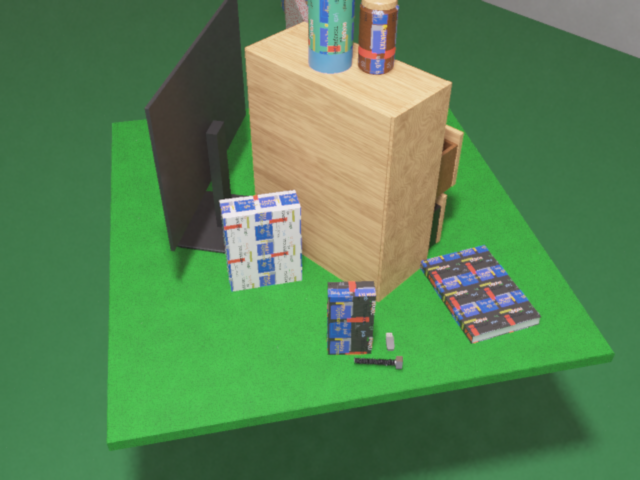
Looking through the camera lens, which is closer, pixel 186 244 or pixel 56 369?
pixel 186 244

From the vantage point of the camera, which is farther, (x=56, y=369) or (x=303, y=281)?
(x=56, y=369)

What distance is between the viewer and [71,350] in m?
2.249

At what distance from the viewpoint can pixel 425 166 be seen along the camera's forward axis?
4.642 ft

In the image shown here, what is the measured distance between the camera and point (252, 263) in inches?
60.30

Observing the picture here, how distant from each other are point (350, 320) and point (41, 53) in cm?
310.7

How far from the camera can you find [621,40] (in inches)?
149.98

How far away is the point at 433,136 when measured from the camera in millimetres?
1381

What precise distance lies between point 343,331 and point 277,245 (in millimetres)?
251

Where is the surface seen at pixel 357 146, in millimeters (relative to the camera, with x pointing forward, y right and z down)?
(1341, 72, -178)

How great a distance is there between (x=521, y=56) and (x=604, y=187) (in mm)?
1172

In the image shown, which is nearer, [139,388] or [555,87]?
[139,388]

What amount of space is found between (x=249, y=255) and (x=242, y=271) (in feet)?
0.156

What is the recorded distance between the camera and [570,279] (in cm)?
250.2

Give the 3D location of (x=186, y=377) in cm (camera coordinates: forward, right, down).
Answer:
(139.4, -26.5, 27.3)

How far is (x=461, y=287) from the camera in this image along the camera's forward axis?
61.13 inches

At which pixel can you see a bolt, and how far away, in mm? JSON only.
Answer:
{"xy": [382, 362], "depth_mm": 1405}

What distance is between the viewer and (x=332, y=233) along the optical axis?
1539 mm
